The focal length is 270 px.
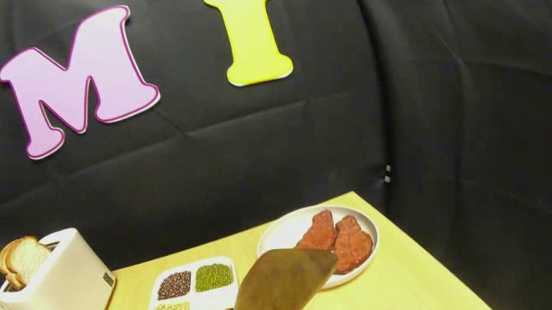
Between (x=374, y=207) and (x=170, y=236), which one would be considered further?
(x=374, y=207)

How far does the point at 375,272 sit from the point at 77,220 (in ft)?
2.100

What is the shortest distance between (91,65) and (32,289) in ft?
1.669

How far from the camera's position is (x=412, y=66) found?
0.626 m

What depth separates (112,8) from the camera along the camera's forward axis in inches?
17.40

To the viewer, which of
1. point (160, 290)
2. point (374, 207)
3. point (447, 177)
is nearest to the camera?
point (160, 290)

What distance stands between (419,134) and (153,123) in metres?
0.682

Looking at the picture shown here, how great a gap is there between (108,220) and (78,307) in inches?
10.97

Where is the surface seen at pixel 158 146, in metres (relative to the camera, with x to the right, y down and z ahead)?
(-0.252, -0.028, 0.542)

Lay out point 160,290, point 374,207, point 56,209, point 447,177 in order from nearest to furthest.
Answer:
point 160,290
point 56,209
point 447,177
point 374,207

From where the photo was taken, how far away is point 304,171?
0.679 metres

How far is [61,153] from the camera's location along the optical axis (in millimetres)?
459

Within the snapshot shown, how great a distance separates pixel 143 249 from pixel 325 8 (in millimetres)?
860

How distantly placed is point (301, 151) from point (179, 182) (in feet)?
1.003

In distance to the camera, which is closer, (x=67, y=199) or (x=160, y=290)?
(x=160, y=290)

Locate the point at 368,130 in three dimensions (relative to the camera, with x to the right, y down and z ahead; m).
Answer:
(0.263, -0.085, 0.732)

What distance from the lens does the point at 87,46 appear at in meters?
0.440

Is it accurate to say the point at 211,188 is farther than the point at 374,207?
No

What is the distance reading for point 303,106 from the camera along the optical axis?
0.644 m

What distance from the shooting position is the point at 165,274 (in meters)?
0.406

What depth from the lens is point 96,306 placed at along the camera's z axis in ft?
1.036

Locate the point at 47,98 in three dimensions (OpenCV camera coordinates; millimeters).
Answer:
(-499, -172, 424)

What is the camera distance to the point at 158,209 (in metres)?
0.563
